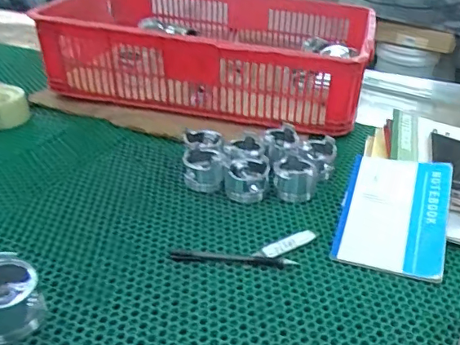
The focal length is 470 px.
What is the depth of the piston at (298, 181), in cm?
71.3
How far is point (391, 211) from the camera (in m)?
0.643
